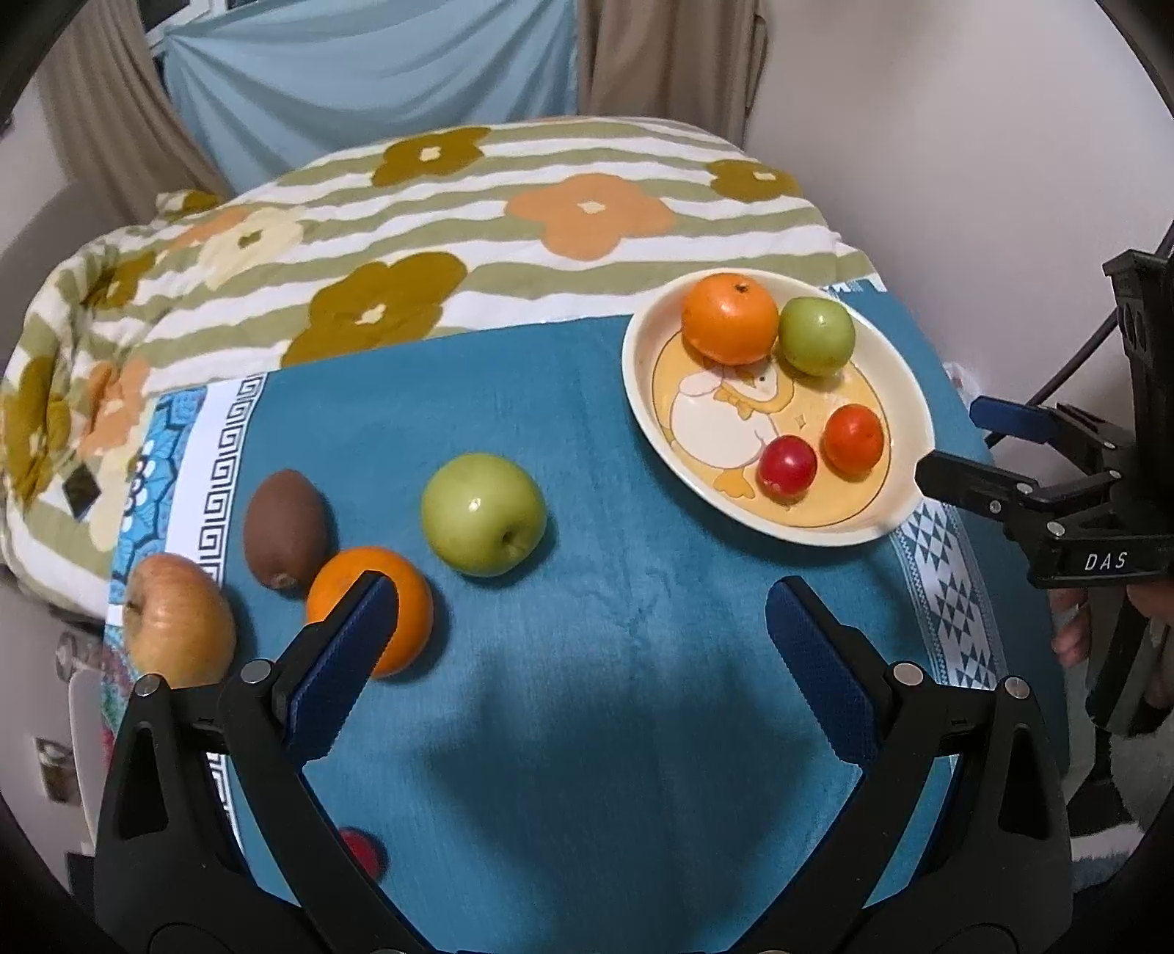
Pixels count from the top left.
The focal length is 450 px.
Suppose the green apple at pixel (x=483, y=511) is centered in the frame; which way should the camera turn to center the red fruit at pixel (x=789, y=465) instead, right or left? right
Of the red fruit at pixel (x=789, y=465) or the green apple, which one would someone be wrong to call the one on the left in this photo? the red fruit
